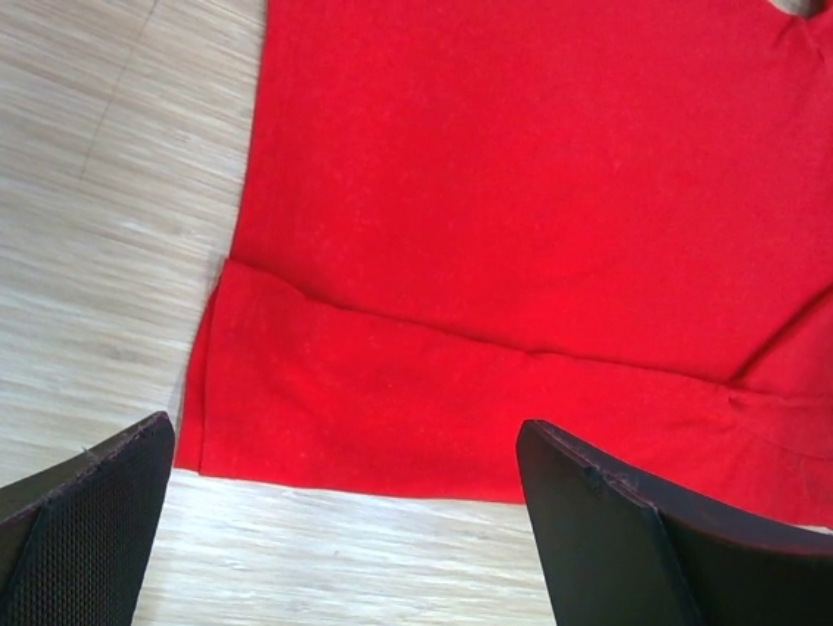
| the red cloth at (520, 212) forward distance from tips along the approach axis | 21cm |
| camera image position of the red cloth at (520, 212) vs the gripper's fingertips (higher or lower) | higher |
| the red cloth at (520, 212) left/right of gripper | right |
